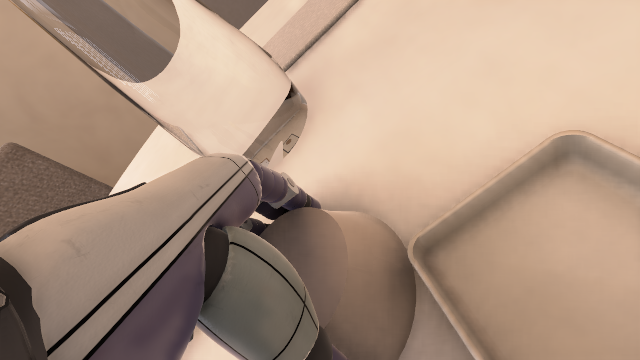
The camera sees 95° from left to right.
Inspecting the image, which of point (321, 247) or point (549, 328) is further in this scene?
point (321, 247)

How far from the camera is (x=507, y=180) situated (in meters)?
0.133

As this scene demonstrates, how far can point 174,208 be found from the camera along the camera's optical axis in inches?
2.89

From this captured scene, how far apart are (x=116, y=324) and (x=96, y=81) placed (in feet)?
7.366

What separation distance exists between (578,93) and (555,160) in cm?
4.6

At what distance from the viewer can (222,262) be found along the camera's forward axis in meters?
0.078

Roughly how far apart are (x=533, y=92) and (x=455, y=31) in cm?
9.4

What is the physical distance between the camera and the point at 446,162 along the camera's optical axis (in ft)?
0.577

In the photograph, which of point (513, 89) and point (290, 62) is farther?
point (290, 62)

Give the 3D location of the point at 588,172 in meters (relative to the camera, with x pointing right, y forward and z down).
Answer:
(0.116, 0.127, -0.003)

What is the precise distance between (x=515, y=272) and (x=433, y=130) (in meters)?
0.100

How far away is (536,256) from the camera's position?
12.4 centimetres

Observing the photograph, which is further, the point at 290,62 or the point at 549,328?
the point at 290,62

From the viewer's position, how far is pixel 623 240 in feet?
0.362

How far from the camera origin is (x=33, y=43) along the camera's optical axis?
157.4 cm

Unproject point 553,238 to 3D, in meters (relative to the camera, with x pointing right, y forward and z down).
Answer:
(0.098, 0.124, 0.025)

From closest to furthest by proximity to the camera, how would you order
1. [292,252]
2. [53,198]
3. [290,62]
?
1. [292,252]
2. [290,62]
3. [53,198]

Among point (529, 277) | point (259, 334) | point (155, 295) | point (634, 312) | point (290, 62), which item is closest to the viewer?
point (155, 295)

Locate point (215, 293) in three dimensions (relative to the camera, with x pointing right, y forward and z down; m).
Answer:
(-0.027, 0.075, 0.029)

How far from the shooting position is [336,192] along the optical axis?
219mm

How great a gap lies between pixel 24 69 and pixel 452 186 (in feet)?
7.661

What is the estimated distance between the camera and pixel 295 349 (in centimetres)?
8.5

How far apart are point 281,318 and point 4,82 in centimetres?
240.9
